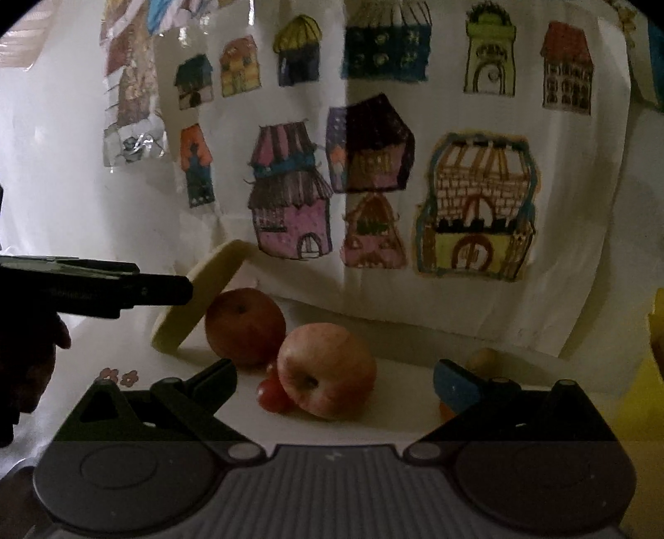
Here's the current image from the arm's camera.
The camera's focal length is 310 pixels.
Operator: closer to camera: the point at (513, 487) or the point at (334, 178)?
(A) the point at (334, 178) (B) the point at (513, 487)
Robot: (B)
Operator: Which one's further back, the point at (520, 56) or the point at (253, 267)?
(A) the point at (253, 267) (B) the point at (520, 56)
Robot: (A)
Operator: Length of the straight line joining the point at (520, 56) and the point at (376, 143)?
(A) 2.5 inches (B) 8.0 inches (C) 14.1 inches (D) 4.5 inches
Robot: (D)
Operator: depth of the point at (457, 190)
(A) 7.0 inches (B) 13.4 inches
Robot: (A)
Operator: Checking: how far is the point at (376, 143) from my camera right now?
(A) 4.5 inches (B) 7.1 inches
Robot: (B)
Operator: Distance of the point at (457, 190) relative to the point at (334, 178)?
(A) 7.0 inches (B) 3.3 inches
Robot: (B)
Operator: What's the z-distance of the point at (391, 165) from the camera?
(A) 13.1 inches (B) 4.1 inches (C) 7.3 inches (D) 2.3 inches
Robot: (C)
